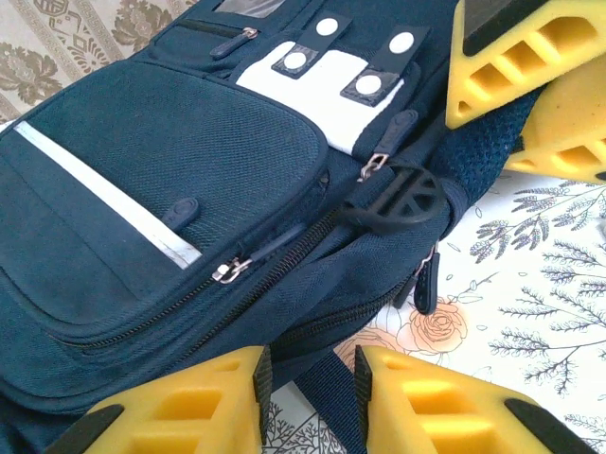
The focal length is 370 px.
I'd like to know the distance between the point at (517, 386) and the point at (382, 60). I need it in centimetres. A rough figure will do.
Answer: Roughly 18 cm
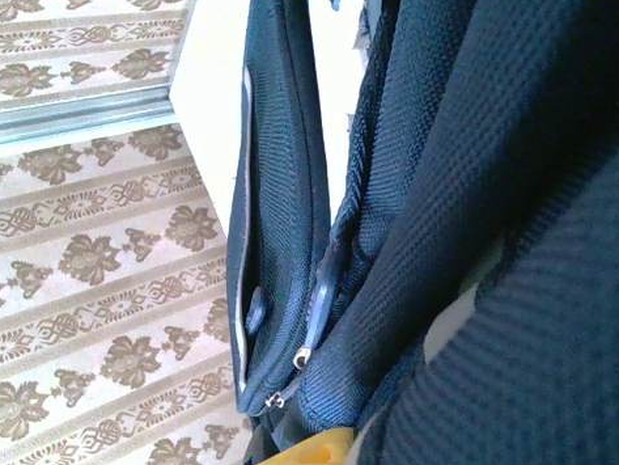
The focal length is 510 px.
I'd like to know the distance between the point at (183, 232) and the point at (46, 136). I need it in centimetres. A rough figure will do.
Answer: Roughly 21 cm
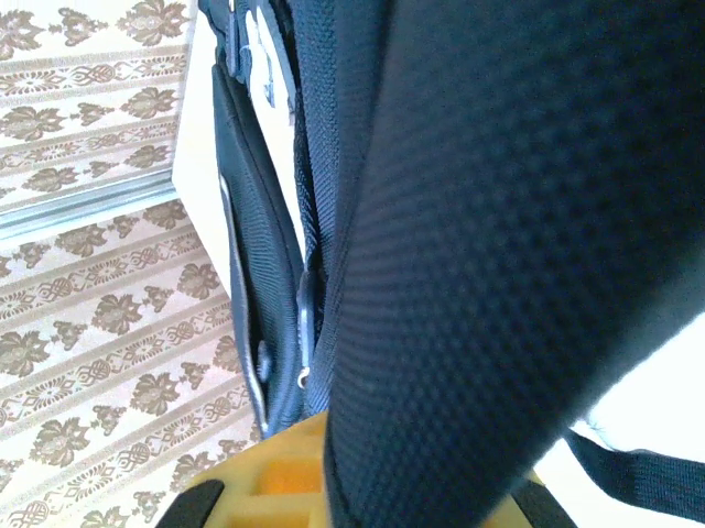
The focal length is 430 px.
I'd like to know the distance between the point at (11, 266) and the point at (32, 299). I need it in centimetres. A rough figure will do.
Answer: Roughly 6 cm
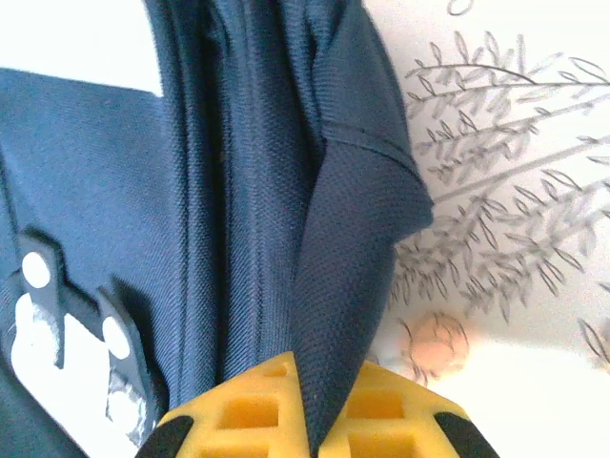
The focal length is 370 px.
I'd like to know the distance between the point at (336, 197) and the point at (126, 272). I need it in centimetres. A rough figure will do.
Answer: Roughly 9 cm
